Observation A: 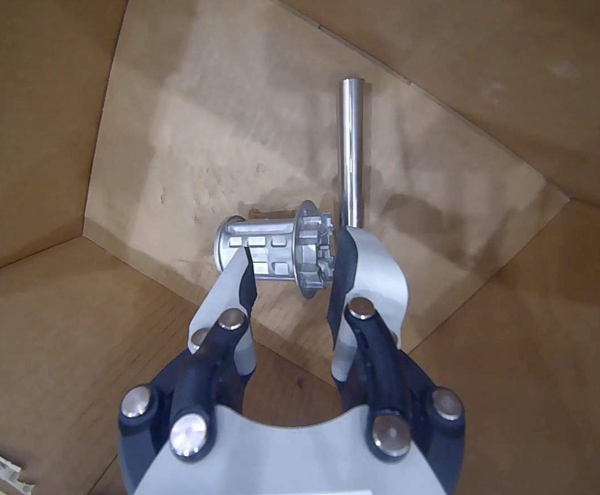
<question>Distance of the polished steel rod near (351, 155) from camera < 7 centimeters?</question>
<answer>no</answer>
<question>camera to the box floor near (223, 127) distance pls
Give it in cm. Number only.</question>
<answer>17.3</answer>
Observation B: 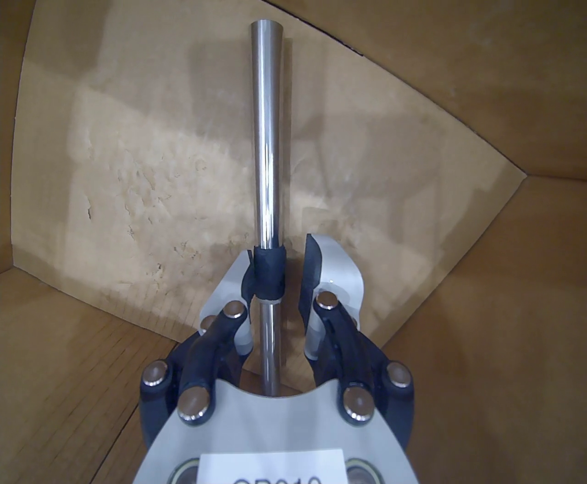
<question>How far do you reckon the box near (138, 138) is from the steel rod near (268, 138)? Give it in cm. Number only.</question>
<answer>8.1</answer>
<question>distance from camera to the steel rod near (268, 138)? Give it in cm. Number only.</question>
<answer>9.7</answer>
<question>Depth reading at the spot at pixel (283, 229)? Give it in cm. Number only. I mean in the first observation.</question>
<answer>13.3</answer>
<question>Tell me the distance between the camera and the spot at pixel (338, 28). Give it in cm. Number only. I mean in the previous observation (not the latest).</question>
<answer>13.0</answer>
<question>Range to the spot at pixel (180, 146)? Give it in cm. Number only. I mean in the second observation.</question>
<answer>12.2</answer>
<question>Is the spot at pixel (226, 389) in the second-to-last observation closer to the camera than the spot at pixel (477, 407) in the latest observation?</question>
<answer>yes</answer>
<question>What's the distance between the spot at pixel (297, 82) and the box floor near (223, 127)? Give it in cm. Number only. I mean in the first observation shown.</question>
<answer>5.6</answer>
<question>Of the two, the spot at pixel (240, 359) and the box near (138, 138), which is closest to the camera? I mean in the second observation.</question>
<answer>spot at pixel (240, 359)</answer>
